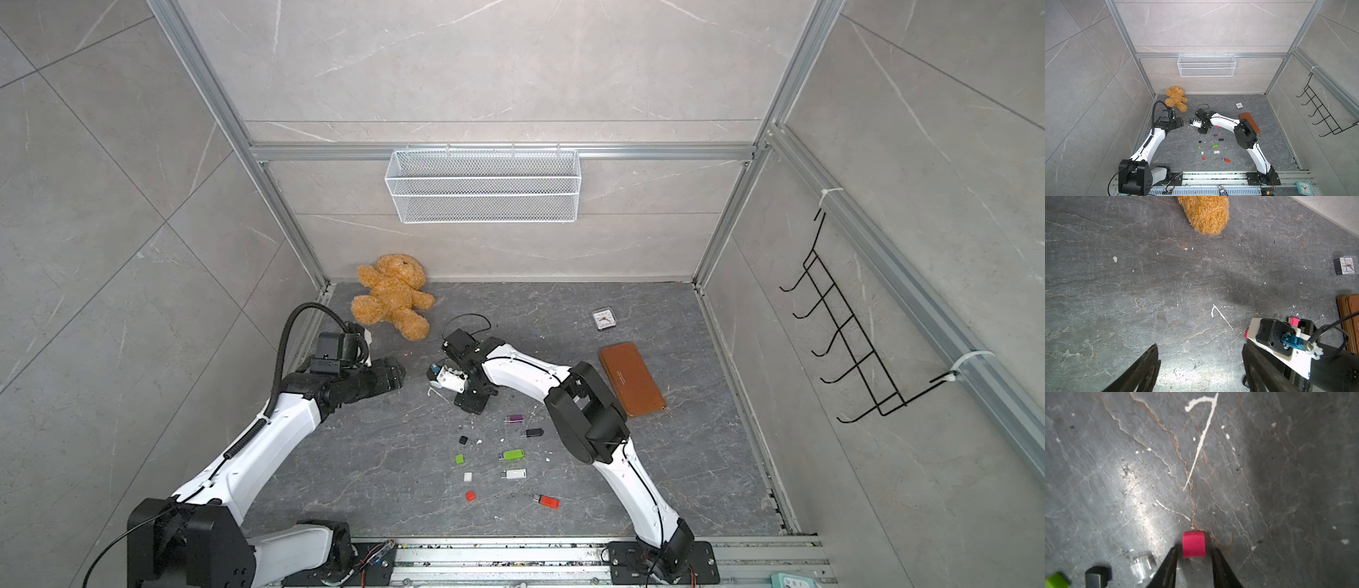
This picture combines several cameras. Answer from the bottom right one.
1. Find the distance between the point at column 1234, row 528 and the camera.
Approximately 9.3 cm
2. How distant is the pink usb cap @ column 1194, row 543 from the point at column 1234, row 528?
Approximately 3.6 cm
3. What depth would a depth sensor at the camera report for the pink usb cap @ column 1194, row 543?
Approximately 8.9 cm
4. camera to the point at column 1179, row 435 distance pls
Approximately 8.2 cm
5. What's the camera depth reading for the point at column 1121, row 431?
Approximately 8.2 cm
